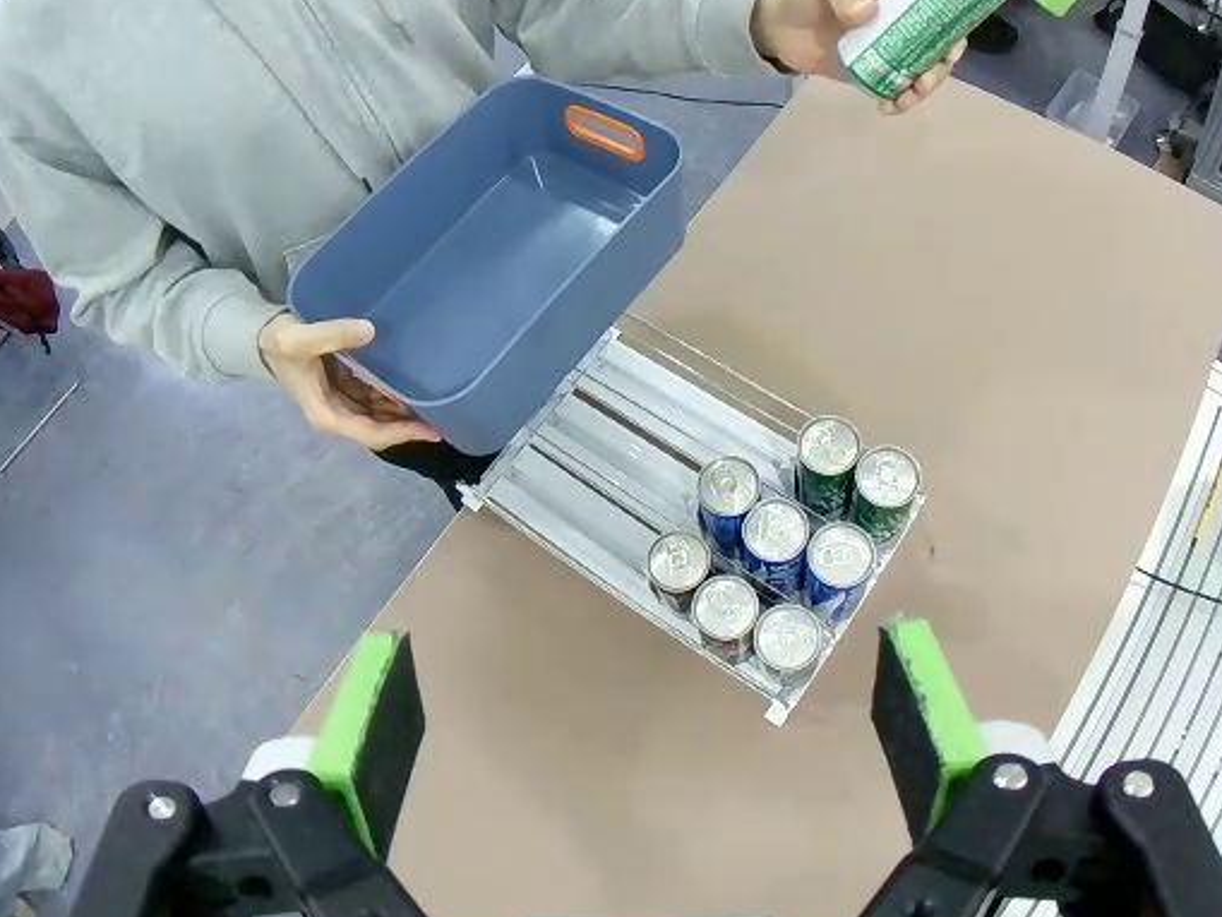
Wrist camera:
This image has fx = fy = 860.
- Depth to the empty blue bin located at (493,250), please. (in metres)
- 0.717 m.
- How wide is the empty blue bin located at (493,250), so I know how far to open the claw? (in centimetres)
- 29.1 cm.
